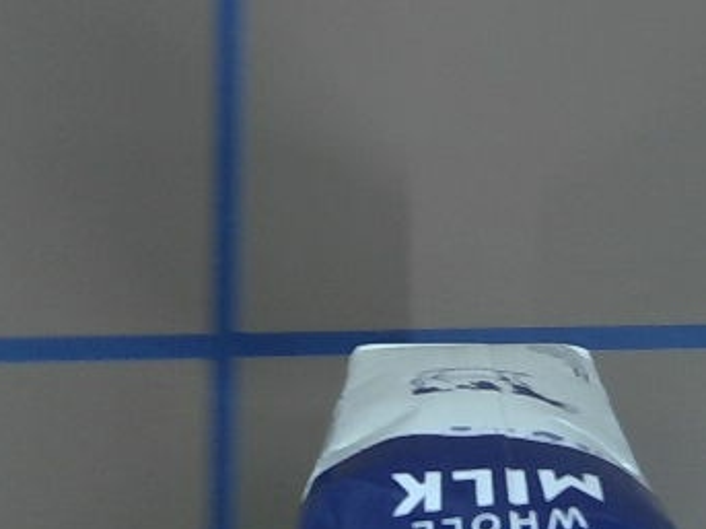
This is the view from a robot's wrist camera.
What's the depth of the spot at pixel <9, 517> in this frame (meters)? I'd say 0.377 meters.
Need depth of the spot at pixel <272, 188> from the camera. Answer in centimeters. About 36.4 centimeters.
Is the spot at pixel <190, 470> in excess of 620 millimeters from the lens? No.
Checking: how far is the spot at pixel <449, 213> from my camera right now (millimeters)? Maybe 368 millimeters.
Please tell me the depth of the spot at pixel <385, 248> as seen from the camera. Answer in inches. The depth is 14.5 inches.
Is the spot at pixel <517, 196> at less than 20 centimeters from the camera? No.
